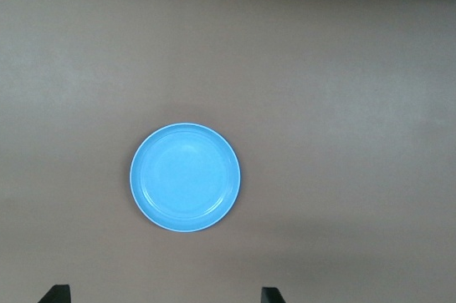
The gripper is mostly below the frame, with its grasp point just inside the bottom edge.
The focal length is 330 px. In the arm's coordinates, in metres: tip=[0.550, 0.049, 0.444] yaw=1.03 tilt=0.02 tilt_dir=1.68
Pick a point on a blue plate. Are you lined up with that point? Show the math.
Blue plate: at (185, 169)
Going straight down, the gripper lands at: (179, 183)
Offset right in the picture ≈ 0.012 m
Offset up in the picture ≈ 0.027 m
Picture right, in the arm's axes = (cos(yaw), sin(yaw)) = (cos(1.03), sin(1.03)) = (0.515, 0.857)
Picture up, in the arm's axes = (-sin(yaw), cos(yaw)) = (-0.857, 0.515)
Move = offset right × picture right + offset up × picture up = 0.012 × (0.515, 0.857) + 0.027 × (-0.857, 0.515) = (-0.017, 0.024) m
Goal = tip + move = (0.550, 0.049) + (-0.017, 0.024) = (0.533, 0.073) m
Length of the move = √((-0.017)² + 0.024²) = 0.029 m
Lined up (within 0.02 m)? 0.029 ≥ 0.02, so no
